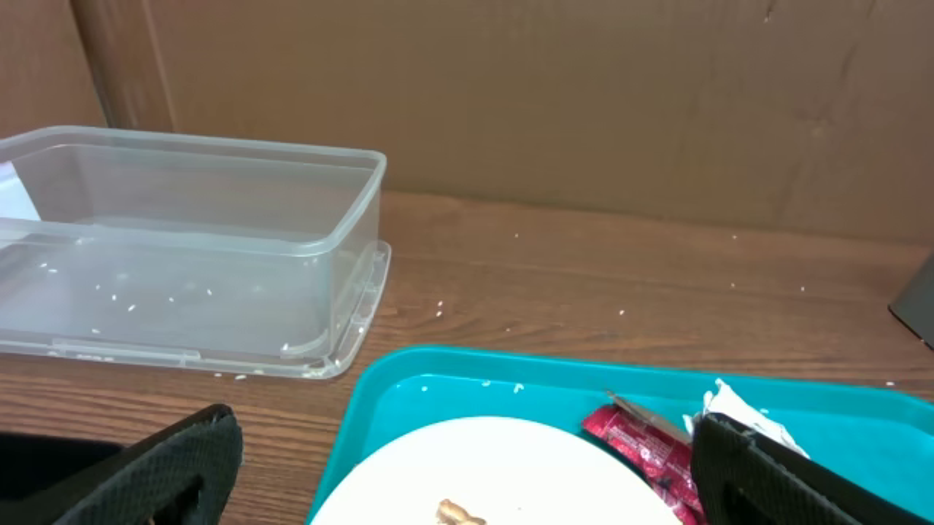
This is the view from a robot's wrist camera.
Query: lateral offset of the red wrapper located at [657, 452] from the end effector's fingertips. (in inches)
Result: Right: 4.3 inches
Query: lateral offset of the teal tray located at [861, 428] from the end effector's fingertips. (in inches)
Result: Right: 10.6 inches
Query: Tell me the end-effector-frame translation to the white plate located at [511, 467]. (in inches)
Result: Right: 1.0 inches; down: 5.7 inches; forward: 4.5 inches
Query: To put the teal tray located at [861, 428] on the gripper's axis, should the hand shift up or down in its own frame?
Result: Down
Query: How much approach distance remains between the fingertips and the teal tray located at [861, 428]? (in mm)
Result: 169 millimetres
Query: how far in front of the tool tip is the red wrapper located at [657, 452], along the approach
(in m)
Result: 0.125 metres
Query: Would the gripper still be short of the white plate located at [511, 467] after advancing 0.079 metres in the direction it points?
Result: Yes
